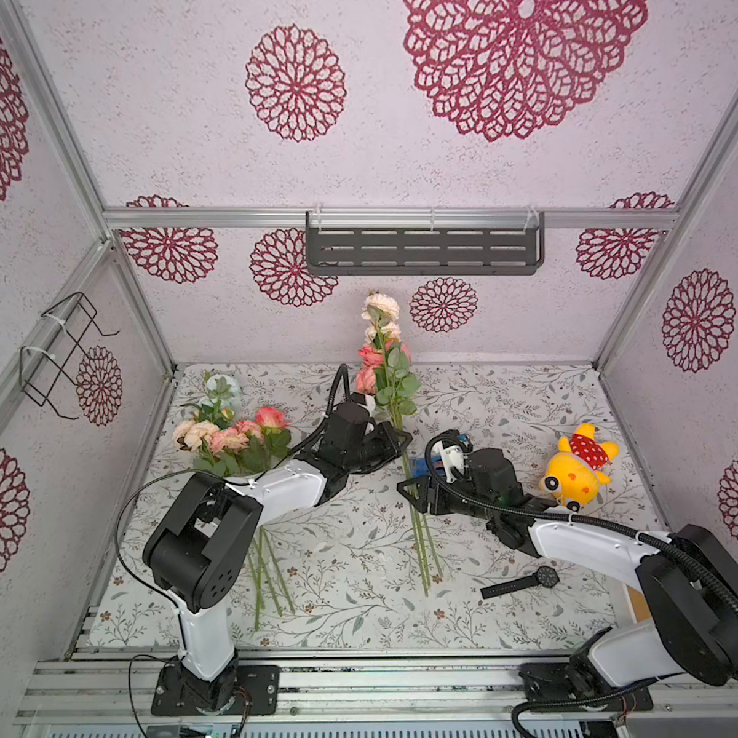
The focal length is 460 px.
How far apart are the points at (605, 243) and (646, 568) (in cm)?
80.8
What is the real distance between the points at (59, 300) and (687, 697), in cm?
127.6
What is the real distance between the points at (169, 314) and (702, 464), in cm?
124.6
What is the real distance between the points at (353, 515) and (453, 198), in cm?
68.5
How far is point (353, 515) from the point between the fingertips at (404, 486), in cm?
15.7
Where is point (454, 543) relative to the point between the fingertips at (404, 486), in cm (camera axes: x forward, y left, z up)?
5.2, -10.5, -12.4
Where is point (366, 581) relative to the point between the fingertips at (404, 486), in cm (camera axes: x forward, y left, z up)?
0.4, 7.2, -18.2
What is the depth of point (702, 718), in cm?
73.9
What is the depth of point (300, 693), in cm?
76.4
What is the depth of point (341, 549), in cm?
91.7
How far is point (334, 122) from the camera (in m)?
0.82
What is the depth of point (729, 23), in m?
0.72
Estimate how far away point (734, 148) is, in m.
0.83
